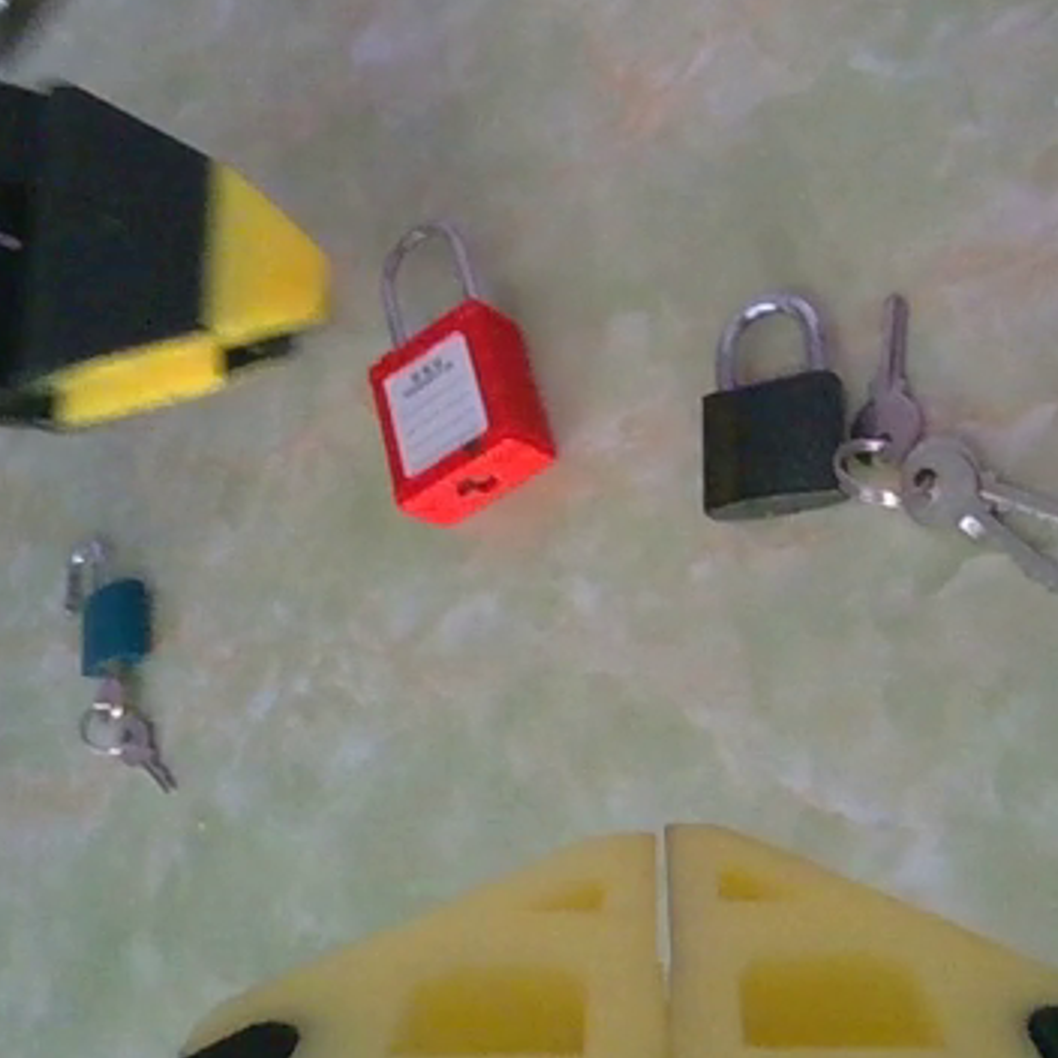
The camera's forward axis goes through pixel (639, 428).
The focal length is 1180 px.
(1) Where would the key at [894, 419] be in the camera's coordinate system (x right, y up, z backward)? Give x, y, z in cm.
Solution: 5.4, 0.2, -25.0
